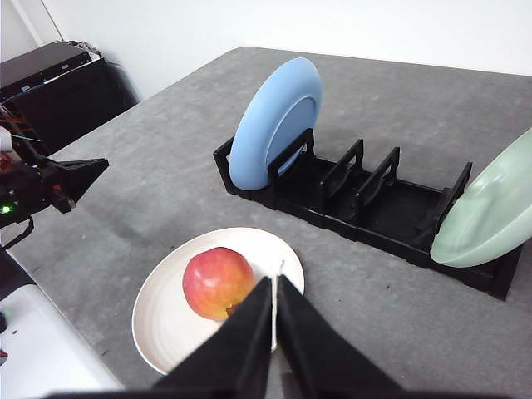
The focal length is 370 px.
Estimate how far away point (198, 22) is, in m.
1.170
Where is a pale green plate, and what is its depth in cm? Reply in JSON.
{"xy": [488, 209], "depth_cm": 43.1}
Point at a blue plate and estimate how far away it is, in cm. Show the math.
Position in the image: (283, 108)
Edge pixels: (231, 178), (316, 69)
Apparent size = sqrt((316 - 231)**2 + (178 - 69)**2) = 138 px
Physical size ~ 18.2 cm
Distance from the camera = focal length * physical size / apparent size = 370 * 18.2 / 138 = 48.8 cm
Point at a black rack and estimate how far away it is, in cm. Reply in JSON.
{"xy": [383, 211], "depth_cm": 49.4}
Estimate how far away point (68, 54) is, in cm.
161.6
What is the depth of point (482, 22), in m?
0.672
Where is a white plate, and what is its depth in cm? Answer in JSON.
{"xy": [169, 332], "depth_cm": 42.4}
